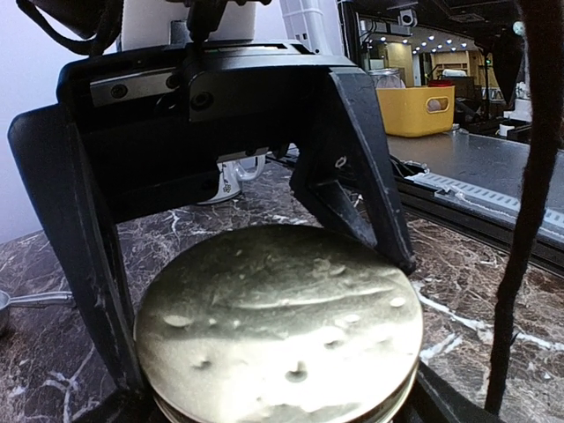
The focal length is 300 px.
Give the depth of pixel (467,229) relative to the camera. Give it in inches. 10 in
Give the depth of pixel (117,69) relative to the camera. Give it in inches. 3 in
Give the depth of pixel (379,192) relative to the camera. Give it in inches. 4 in
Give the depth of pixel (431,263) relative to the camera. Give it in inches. 8 in
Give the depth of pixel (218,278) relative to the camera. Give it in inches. 3 in
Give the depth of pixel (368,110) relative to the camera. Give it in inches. 4 in
